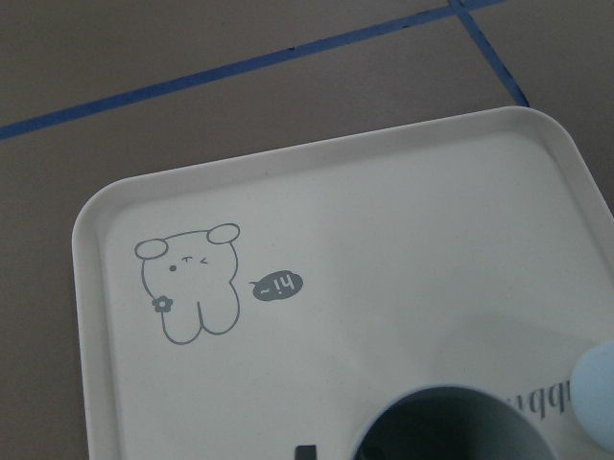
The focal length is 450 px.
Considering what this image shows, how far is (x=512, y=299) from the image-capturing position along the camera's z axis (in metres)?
0.257

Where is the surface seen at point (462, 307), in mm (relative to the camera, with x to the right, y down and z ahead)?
(88, 42, 254)

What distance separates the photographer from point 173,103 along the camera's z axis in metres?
0.294

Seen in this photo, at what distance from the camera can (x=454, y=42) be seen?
1.067 feet

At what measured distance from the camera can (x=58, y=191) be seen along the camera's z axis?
0.268 metres

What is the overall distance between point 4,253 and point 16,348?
0.056 m

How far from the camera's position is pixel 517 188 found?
0.929 feet

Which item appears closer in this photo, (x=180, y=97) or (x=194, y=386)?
(x=194, y=386)

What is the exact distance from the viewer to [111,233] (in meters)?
0.258

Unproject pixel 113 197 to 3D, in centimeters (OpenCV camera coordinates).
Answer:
(-11.3, -2.0, 26.0)

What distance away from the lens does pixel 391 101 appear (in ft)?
0.996

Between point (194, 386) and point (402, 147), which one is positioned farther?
point (402, 147)

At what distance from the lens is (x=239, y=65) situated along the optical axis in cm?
30.8

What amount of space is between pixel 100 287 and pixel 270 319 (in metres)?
0.095

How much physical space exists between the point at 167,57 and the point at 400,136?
16.8cm

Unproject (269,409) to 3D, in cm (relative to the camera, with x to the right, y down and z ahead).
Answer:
(-2.0, 9.1, 22.9)

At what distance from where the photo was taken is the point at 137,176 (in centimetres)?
26.1

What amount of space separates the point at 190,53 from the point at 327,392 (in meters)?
0.240

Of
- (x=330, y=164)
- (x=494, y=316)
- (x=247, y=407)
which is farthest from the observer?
(x=330, y=164)

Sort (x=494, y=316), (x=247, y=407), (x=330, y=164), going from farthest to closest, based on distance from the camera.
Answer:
1. (x=330, y=164)
2. (x=494, y=316)
3. (x=247, y=407)

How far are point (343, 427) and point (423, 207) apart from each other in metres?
0.135

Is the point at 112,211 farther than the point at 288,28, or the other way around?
the point at 288,28

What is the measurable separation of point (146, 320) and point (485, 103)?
0.259 meters
